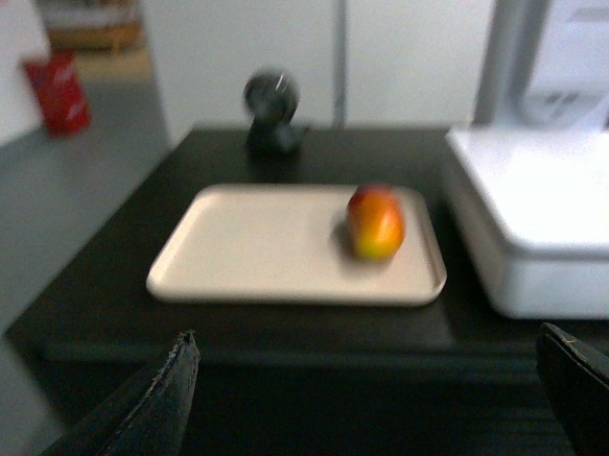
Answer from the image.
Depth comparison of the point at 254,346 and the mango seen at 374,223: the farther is the mango seen at 374,223.
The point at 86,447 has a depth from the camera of 65 millimeters.
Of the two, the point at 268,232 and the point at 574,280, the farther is the point at 268,232.
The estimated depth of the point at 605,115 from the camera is 604 millimeters.
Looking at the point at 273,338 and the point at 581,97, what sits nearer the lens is the point at 273,338.
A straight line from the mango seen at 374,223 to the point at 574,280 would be 187 millimeters long.
